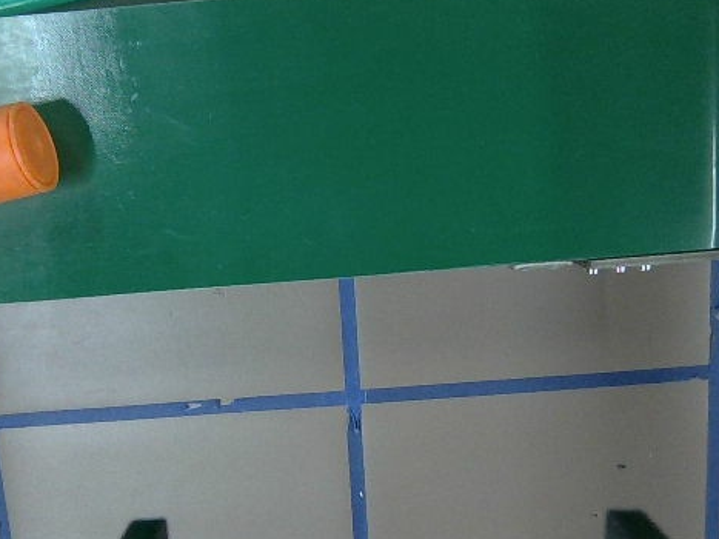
Relative to the camera, the surface at <701, 122> sits at a depth of 38cm.
The front-to-back separation from the surface at <661, 63> back to the surface at <293, 297> is 8cm.
The picture puts the surface at <77, 496> at a depth of 48cm.
In camera coordinates, the surface at <632, 220> has a depth of 39cm.
The Euclidean distance from the surface at <632, 220> to the surface at <661, 63> measures 8cm.
The z-distance from the camera to the surface at <388, 102> is 37cm.
The surface at <213, 211> has a depth from the camera of 38cm.
